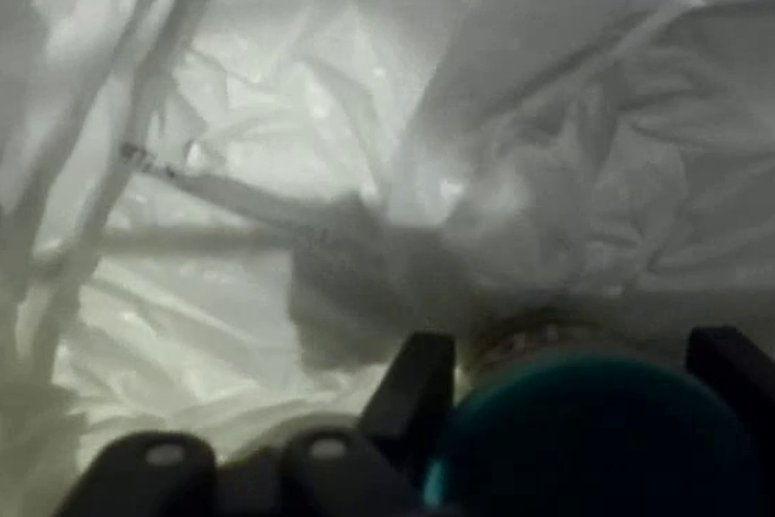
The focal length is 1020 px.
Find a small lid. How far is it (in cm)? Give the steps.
Location: (604, 474)
Endpoints: (445, 424), (768, 515)
Size in the image = √((768 - 445)² + (515 - 424)²) = 336 px
True size ≈ 4.6 cm
Distance from the camera = focal length × true size / size in the image = 1020 × 4.6 / 336 = 14.0 cm
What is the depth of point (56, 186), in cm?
15.2
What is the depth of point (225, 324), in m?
0.179
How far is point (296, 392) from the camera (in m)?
0.184
